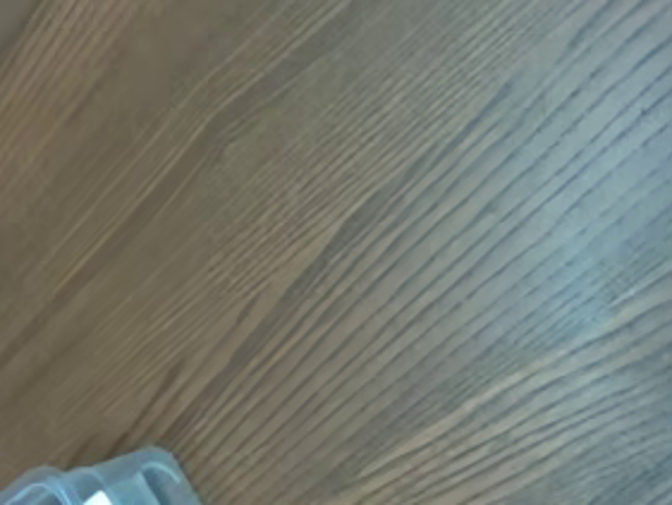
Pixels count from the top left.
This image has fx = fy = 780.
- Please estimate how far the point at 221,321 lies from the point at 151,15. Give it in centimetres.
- roughly 19 cm
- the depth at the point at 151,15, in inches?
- roughly 19 in
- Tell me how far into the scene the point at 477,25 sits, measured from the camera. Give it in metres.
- roughly 0.40 m
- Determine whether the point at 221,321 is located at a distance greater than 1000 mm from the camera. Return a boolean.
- false
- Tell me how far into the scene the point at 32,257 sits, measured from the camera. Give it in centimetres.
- roughly 54 cm
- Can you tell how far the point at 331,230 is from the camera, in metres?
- roughly 0.44 m
